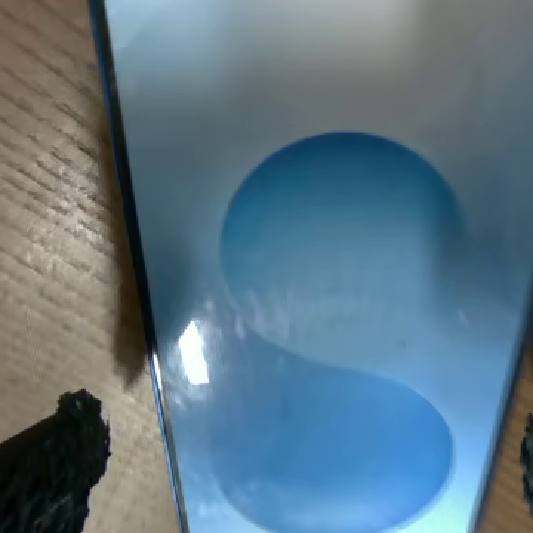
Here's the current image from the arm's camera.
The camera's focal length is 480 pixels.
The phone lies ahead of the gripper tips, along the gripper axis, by 15 millimetres.
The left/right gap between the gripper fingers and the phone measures 6 millimetres right.
